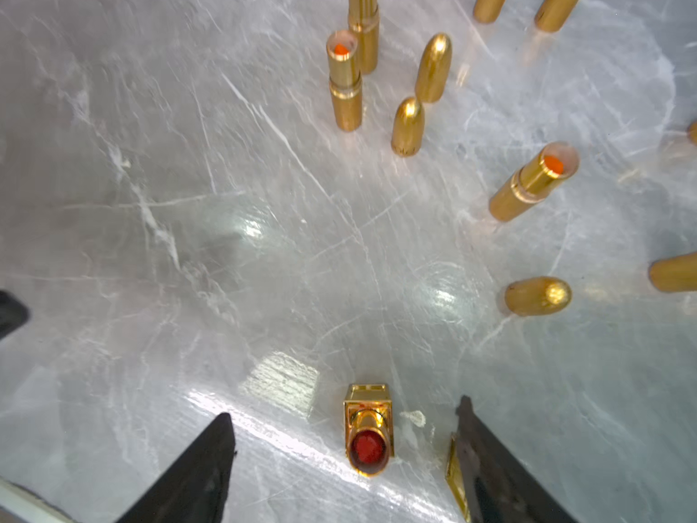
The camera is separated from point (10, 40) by 24.7 cm.
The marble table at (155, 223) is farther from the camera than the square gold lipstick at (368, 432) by 8.9 cm.
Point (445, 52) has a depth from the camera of 17.4 cm.
